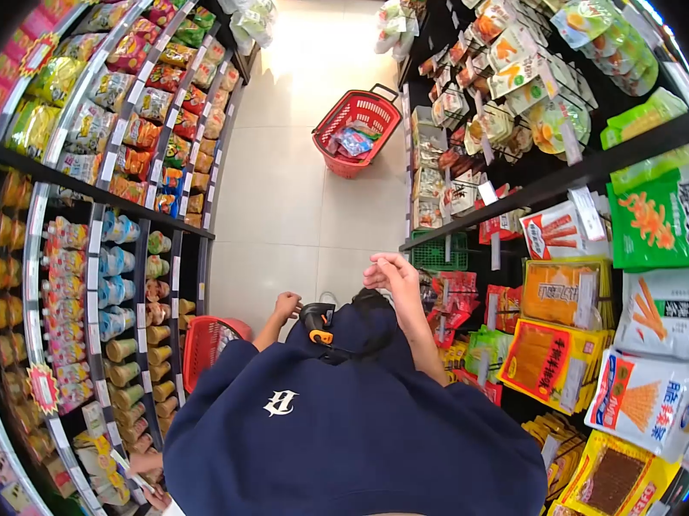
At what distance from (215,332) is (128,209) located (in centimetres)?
85.1

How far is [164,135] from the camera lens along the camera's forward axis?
84.4 cm

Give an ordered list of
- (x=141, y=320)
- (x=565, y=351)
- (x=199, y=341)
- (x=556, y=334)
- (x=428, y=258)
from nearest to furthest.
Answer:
(x=565, y=351) < (x=556, y=334) < (x=141, y=320) < (x=199, y=341) < (x=428, y=258)

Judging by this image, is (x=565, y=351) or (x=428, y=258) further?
(x=428, y=258)

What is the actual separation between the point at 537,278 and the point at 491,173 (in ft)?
2.678

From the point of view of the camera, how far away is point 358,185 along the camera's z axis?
1.574 m

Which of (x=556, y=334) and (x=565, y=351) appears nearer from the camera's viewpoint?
(x=565, y=351)

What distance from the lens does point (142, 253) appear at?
2.681 feet

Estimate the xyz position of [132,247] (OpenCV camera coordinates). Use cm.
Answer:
(-79.9, -5.6, 77.0)

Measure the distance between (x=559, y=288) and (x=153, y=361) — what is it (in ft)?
4.780

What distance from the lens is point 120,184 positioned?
69.7 centimetres

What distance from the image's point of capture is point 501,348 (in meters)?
0.689

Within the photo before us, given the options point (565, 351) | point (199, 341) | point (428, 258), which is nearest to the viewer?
point (565, 351)

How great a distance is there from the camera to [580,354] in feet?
1.182

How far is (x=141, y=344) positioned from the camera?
76.8cm

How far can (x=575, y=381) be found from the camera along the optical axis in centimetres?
29.6

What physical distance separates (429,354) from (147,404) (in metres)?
1.108

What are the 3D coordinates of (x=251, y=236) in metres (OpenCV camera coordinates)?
(-0.625, -0.151, 1.708)

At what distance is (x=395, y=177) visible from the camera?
5.169 feet

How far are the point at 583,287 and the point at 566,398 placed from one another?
0.206 metres

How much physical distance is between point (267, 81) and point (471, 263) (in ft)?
6.101

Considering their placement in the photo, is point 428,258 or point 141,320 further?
point 428,258

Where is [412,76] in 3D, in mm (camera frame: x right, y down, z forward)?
(438, -1187, 1388)
